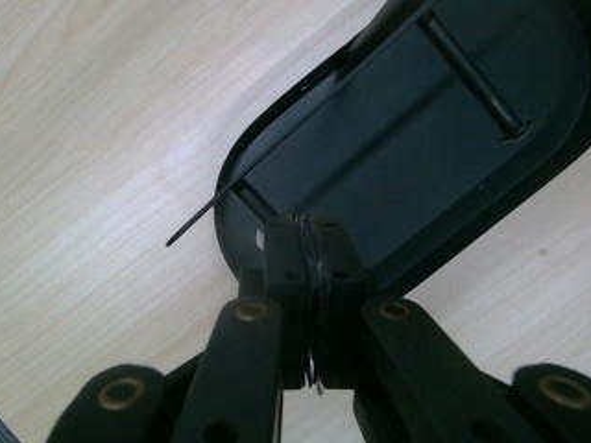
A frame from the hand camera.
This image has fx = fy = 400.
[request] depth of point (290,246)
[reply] It's roughly 9.8cm from the lens.
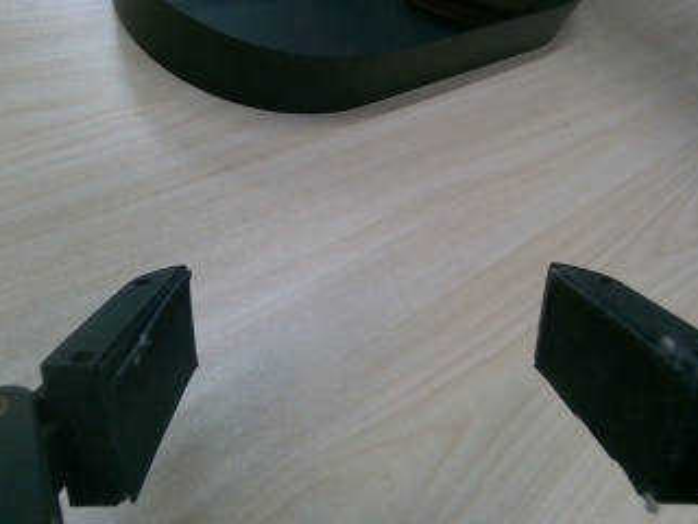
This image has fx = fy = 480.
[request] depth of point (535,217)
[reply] It's roughly 21.4cm from the lens.
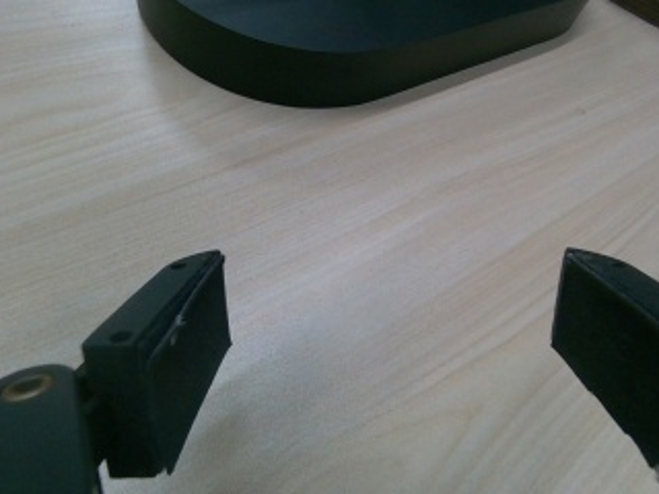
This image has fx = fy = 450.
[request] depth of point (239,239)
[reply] It's roughly 15.9cm from the lens.
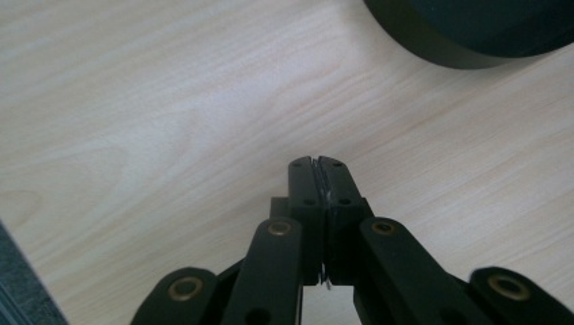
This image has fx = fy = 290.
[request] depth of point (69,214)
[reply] It's roughly 15.4cm from the lens.
